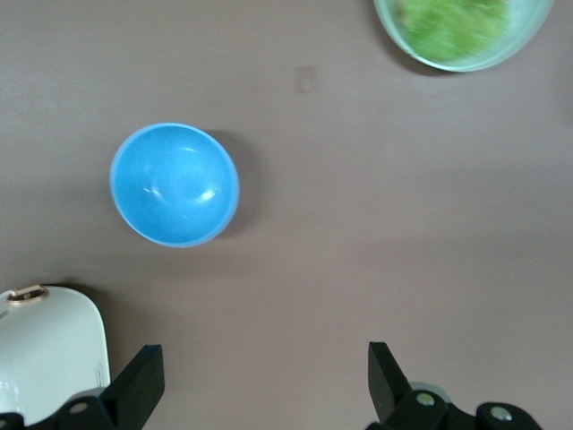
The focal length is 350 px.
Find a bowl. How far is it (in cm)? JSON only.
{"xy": [174, 179], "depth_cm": 41.7}
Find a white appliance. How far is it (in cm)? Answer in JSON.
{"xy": [52, 335], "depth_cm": 37.9}
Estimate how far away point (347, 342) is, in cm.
48.5
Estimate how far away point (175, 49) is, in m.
0.384
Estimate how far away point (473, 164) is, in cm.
43.2
